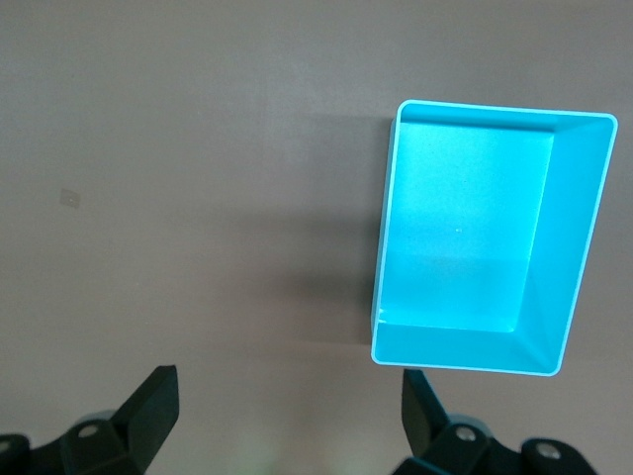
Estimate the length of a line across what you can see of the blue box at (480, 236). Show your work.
True size ≈ 24.9 cm
Edges: (381, 226), (587, 248)
Size in pixels = √((587 - 381)² + (248 - 226)²) = 207 px
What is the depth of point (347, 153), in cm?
52.8
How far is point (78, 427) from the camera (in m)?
0.106
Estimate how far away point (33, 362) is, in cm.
61.0
